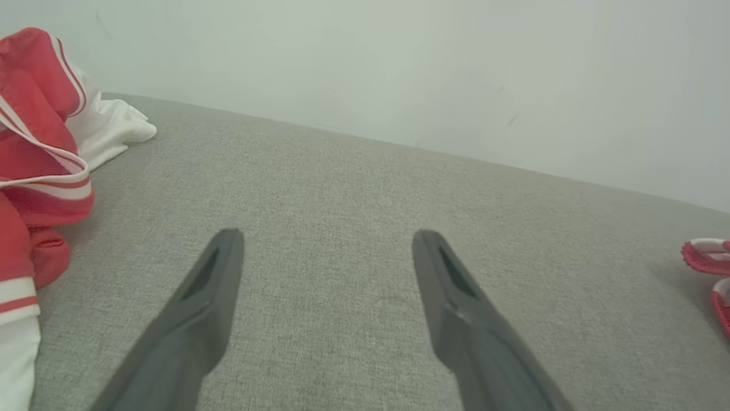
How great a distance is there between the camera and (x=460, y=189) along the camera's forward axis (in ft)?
1.22

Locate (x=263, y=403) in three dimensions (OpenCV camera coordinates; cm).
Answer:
(-4.3, 8.6, 17.3)

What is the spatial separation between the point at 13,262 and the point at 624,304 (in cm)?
34.3

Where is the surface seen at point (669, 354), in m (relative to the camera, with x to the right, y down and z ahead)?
(0.177, 0.087, 0.256)

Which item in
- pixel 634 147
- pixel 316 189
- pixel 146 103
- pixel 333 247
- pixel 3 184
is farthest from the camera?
pixel 634 147

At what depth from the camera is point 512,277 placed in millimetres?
278

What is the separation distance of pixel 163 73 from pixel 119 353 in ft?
1.69

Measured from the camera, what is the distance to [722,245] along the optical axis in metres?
0.30

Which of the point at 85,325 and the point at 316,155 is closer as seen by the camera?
the point at 85,325

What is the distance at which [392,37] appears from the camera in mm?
583

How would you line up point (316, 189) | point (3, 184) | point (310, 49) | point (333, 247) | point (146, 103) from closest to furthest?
1. point (3, 184)
2. point (333, 247)
3. point (316, 189)
4. point (146, 103)
5. point (310, 49)

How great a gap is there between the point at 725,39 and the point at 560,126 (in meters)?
0.23

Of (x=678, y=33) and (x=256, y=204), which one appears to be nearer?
(x=256, y=204)

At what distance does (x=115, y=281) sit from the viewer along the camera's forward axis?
206 millimetres

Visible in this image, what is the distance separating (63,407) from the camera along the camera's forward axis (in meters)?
0.15

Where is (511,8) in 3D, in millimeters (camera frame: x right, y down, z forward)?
(186, -253, 575)

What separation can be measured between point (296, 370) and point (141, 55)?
0.56 metres

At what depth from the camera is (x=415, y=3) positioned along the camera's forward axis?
1.853 ft

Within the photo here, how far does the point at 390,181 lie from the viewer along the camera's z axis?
35.7 cm

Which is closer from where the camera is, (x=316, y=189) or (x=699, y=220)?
(x=316, y=189)

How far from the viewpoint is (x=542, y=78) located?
620 millimetres

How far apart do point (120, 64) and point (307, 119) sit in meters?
0.28

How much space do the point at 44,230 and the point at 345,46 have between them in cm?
47.1
